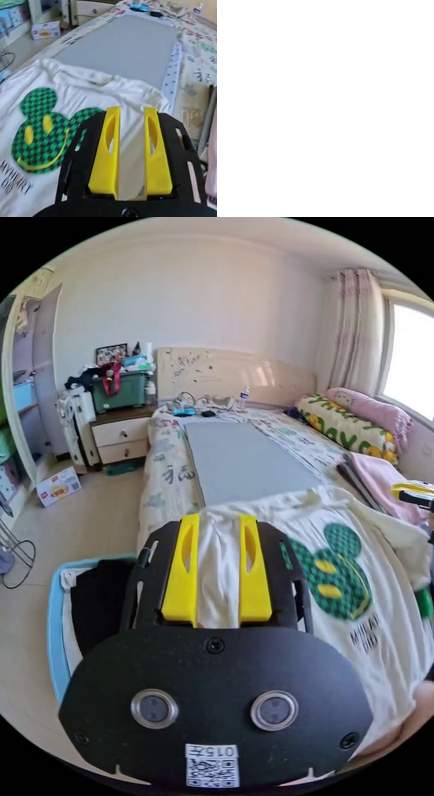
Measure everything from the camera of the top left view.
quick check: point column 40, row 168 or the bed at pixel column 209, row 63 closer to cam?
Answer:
Point column 40, row 168 is closer to the camera.
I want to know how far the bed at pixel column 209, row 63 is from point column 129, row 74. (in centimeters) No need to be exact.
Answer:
It comes to 64 cm.
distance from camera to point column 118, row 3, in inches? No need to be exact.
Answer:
Looks like 57 in.
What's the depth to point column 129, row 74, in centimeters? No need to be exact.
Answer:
It's about 59 cm away.
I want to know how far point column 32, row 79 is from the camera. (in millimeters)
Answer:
Looks like 565 mm.
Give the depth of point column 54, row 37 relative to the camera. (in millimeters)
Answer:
2045 mm, roughly.
